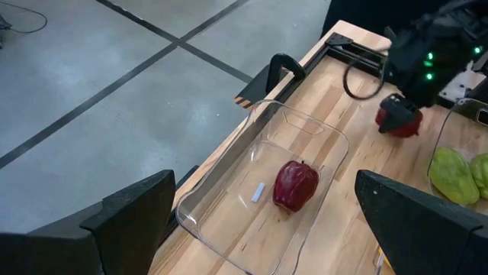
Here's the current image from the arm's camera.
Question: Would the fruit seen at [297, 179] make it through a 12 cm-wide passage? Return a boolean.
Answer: true

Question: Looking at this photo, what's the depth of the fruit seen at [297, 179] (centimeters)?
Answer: 36.9 cm

